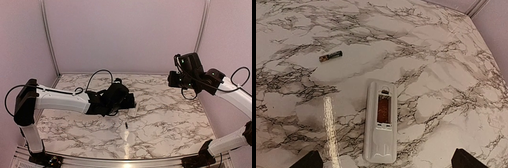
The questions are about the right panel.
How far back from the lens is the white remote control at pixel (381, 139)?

Around 22.0 centimetres.

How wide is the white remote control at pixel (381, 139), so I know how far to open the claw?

4.9 centimetres or so.

